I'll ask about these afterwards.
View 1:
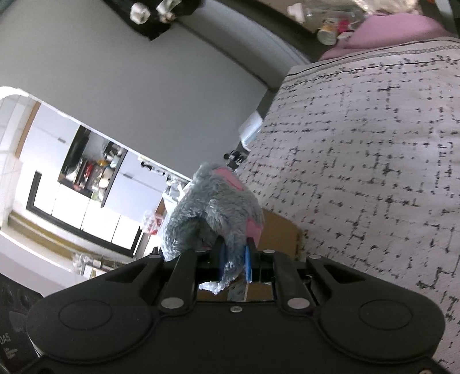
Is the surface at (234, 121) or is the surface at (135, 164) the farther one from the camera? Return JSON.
{"result": "surface at (135, 164)"}
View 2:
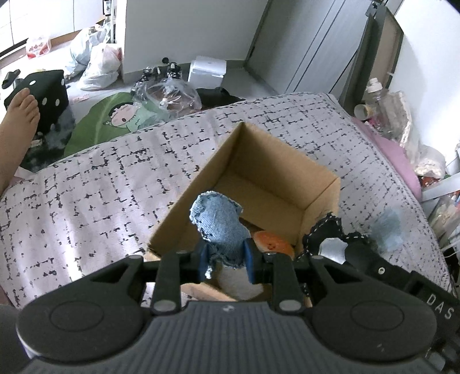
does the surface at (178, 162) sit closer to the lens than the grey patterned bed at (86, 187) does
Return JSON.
{"result": false}
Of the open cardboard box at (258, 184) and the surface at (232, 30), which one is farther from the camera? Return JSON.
{"result": "surface at (232, 30)"}
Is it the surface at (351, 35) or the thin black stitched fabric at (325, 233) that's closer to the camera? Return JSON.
{"result": "thin black stitched fabric at (325, 233)"}
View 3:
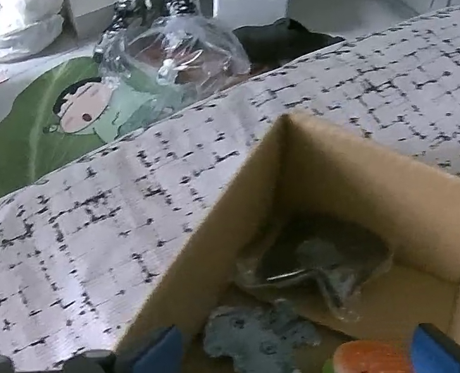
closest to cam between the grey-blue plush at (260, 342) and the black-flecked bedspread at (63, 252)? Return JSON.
{"result": "grey-blue plush"}
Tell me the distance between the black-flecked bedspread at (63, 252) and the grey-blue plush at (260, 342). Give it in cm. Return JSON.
{"result_cm": 15.3}
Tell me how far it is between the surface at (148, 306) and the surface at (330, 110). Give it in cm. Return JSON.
{"result_cm": 25.7}
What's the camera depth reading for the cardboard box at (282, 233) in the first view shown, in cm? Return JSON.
{"result_cm": 28.8}
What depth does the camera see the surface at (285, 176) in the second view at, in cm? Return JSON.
{"result_cm": 28.8}
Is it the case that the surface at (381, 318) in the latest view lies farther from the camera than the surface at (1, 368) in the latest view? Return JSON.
{"result": true}
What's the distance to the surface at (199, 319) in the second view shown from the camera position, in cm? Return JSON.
{"result_cm": 5.4}
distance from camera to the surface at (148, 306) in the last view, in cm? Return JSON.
{"result_cm": 19.6}
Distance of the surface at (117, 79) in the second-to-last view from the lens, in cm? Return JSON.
{"result_cm": 101.8}
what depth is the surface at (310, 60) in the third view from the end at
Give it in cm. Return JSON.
{"result_cm": 52.9}
